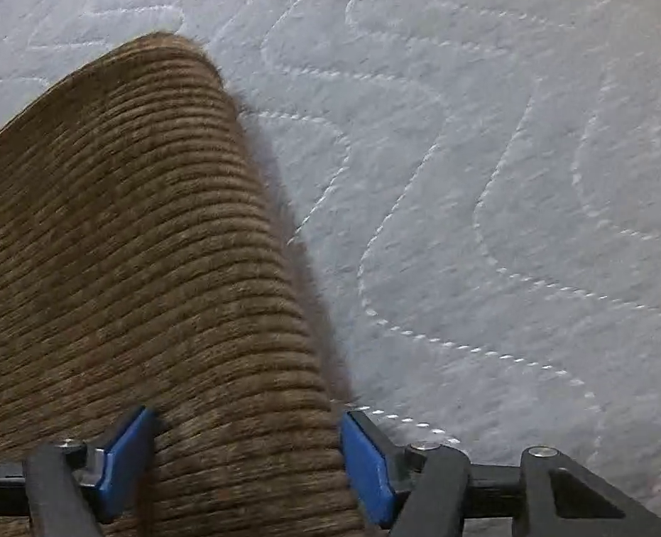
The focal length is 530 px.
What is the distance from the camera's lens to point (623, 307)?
180mm

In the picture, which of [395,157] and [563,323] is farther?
[395,157]

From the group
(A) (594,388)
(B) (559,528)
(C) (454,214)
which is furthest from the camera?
(C) (454,214)

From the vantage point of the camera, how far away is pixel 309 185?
0.225 meters

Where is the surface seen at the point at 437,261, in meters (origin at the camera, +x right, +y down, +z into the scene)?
(0.041, -0.003, 0.199)

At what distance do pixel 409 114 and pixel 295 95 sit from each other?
0.057 meters

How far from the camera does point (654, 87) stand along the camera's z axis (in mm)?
222

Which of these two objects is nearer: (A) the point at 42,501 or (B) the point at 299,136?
(A) the point at 42,501

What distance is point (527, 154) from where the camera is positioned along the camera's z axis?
212 millimetres

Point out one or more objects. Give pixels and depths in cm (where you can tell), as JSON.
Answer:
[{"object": "brown ribbed corduroy pants", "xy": [82, 274]}, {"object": "grey quilted mattress", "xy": [537, 118], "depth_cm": 21.9}]

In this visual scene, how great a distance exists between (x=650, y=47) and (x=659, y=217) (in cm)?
11.1

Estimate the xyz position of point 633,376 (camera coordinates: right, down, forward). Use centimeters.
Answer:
(11.2, 3.7, 16.9)

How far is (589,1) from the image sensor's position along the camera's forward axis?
0.249 metres

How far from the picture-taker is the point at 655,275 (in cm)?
18.3

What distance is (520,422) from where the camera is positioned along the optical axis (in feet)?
0.556

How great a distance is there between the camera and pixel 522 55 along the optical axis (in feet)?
0.776

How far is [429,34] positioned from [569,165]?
0.101 metres

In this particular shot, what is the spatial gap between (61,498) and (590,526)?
81 mm
